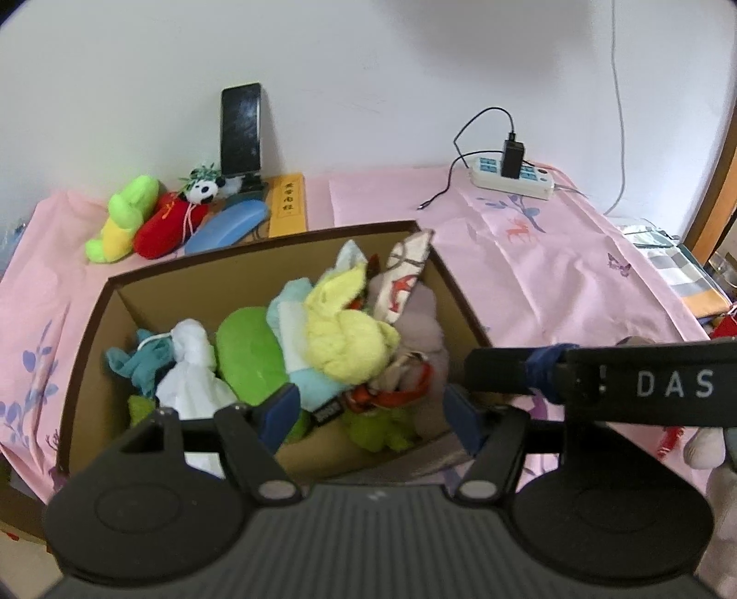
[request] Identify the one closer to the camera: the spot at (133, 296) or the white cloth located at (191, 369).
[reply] white cloth located at (191, 369)
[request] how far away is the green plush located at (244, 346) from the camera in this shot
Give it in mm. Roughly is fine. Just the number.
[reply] 267
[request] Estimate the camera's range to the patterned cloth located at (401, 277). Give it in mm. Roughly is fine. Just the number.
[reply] 281
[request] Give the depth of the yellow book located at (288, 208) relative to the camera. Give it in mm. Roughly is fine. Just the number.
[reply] 528
